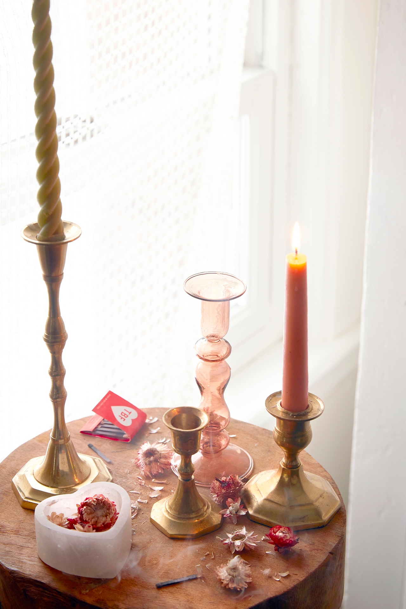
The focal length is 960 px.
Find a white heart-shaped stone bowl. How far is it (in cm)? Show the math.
Pixel: (80, 543)
Endpoints: (37, 539), (130, 530)
Size in the image = √((130 − 37)² + (539 − 530)²) = 93 px
Real size ≈ 7.6 cm
Distance from the camera = focal length × real size ÷ size in the image = 960 × 7.6 ÷ 93 = 78.5 cm
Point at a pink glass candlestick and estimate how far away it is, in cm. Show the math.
Pixel: (214, 378)
Endpoints: (209, 486), (212, 272)
Size in the image = √((212 − 209)² + (486 − 272)²) = 214 px
Real size ≈ 19.9 cm
Distance from the camera = focal length × real size ÷ size in the image = 960 × 19.9 ÷ 214 = 89.3 cm
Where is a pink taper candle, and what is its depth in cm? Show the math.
Pixel: (296, 330)
Endpoints: (296, 410), (297, 224)
Size in the image = √((297 − 296)² + (410 − 224)²) = 186 px
Real size ≈ 15.6 cm
Distance from the camera = focal length × real size ÷ size in the image = 960 × 15.6 ÷ 186 = 80.5 cm
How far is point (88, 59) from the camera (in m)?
0.999
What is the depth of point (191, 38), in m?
1.126
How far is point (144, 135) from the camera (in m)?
1.105
